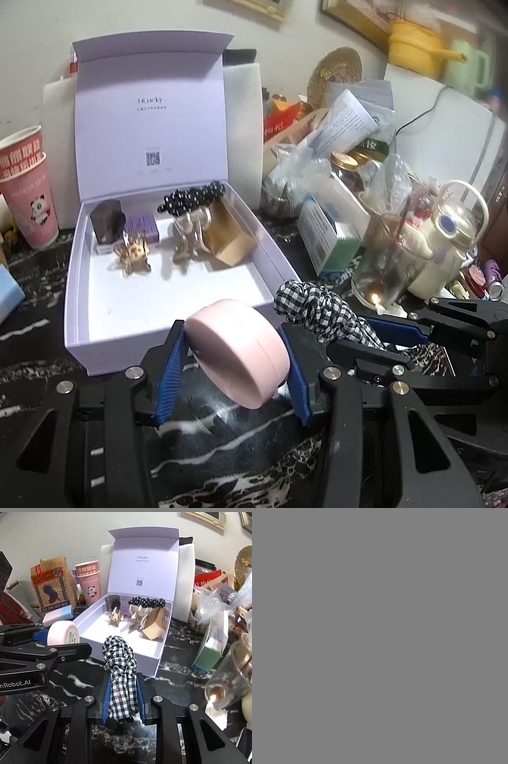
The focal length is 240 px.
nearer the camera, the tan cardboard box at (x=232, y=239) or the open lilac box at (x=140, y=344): the open lilac box
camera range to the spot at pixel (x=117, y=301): 9 inches
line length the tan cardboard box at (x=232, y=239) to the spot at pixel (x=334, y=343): 7 inches
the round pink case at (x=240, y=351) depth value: 3 inches
